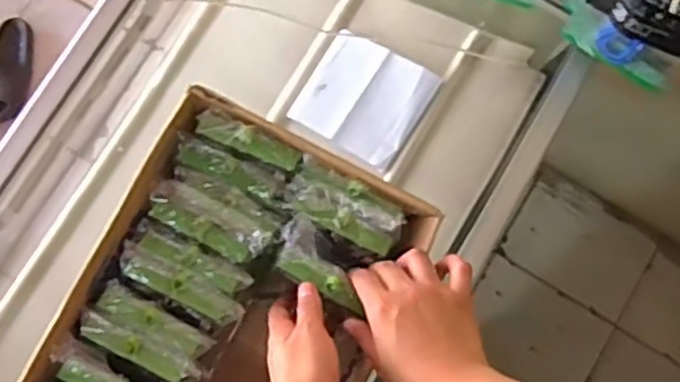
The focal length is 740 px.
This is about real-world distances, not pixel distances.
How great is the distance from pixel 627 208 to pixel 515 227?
25.5 cm

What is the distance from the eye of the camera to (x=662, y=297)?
1.804m

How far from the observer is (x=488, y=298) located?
1771mm

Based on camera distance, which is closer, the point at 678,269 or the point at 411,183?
the point at 411,183

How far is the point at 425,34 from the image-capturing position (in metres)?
1.017

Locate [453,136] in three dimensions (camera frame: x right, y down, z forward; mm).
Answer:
(149, -72, 973)

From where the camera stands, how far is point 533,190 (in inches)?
70.93

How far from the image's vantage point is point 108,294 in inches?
23.56

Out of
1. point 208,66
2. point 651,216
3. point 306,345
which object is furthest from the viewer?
point 651,216

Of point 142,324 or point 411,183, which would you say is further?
point 411,183

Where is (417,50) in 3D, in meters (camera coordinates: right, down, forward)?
(0.105, -0.191, 1.010)

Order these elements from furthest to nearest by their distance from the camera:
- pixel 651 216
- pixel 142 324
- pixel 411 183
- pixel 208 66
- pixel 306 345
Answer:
pixel 651 216 → pixel 208 66 → pixel 411 183 → pixel 142 324 → pixel 306 345

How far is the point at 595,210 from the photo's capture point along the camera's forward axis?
71.55 inches

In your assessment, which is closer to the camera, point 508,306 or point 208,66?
point 208,66

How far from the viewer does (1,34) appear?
1.703m

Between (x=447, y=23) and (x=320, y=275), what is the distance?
1.807 feet

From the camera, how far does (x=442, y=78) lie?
0.988m

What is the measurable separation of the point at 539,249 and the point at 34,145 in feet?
4.306

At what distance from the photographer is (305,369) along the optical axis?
0.497 metres

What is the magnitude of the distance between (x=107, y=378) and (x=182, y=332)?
68 mm

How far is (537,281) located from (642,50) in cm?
112.2

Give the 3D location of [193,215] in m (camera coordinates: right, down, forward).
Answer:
(-0.123, 0.020, 0.614)

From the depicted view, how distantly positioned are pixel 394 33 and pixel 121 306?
59.1 centimetres
